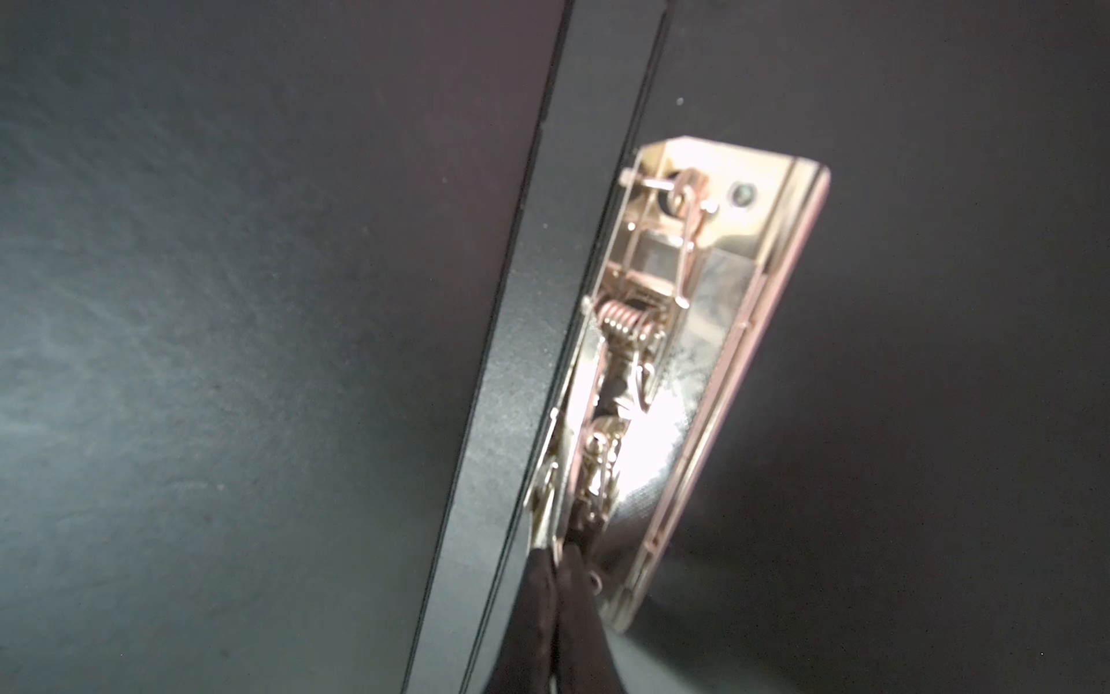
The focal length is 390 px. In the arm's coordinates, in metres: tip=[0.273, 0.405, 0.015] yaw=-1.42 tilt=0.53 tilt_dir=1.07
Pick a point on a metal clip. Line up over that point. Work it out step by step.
Metal clip: at (718, 206)
Going straight down, the gripper lands at: (550, 564)
Gap right in the picture ≈ 0.034 m
Gap up in the picture ≈ 0.077 m
Picture right, in the arm's axes = (cos(yaw), sin(yaw)) = (cos(-1.42), sin(-1.42)) = (0.150, -0.989)
Picture up, in the arm's axes = (-sin(yaw), cos(yaw)) = (0.989, 0.150)
Move = gap right × picture right + gap up × picture up = 0.034 × (0.150, -0.989) + 0.077 × (0.989, 0.150) = (0.081, -0.022) m
Goal = tip + move = (0.273, 0.405) + (0.081, -0.022) = (0.354, 0.383) m
Distance to move = √(0.081² + (-0.022)²) = 0.084 m
Lined up before moving (within 0.02 m)? 0.084 ≥ 0.02, so no
